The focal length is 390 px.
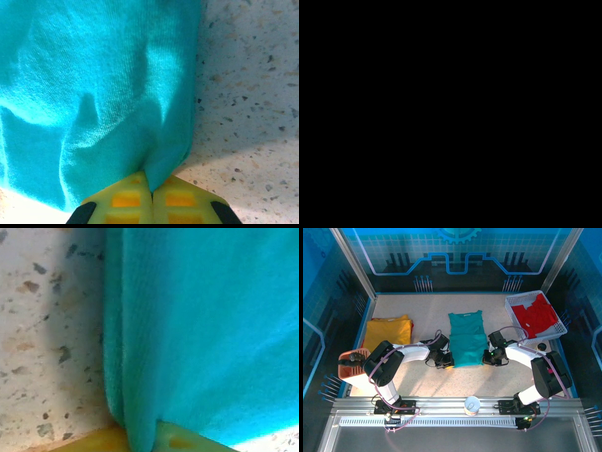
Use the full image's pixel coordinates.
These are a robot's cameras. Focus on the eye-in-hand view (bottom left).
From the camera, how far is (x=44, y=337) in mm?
66

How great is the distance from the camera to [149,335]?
0.071 meters

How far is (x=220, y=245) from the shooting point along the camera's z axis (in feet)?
0.239

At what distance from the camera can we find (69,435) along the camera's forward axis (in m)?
0.083

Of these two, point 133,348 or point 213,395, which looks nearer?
point 133,348

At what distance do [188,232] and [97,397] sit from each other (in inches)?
1.53

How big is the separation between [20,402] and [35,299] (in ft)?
0.068

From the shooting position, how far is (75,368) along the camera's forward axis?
7.4cm

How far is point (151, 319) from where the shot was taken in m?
0.070

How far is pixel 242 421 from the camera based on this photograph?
107 millimetres

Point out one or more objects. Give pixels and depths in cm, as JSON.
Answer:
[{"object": "teal cloth", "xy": [264, 243], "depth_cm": 7.9}]

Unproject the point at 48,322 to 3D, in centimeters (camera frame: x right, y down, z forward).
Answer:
(-1.7, -0.3, 6.5)

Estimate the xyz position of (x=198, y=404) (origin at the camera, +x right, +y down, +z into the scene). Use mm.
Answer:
(12, 15, 95)

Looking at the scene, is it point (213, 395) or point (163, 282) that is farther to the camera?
point (213, 395)

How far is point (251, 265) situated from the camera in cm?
8.0

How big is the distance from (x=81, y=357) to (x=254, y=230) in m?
0.042

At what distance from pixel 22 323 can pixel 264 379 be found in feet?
0.216
